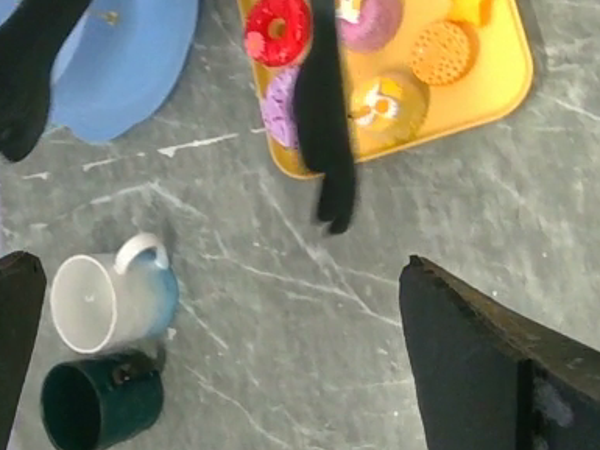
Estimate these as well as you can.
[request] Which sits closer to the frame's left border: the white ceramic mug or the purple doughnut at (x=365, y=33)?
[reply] the white ceramic mug
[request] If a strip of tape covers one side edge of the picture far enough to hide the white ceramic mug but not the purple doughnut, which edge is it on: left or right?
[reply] left
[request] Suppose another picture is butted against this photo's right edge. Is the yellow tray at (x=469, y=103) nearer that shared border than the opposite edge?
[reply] yes
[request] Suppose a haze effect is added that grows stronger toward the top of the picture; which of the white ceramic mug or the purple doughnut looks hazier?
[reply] the purple doughnut
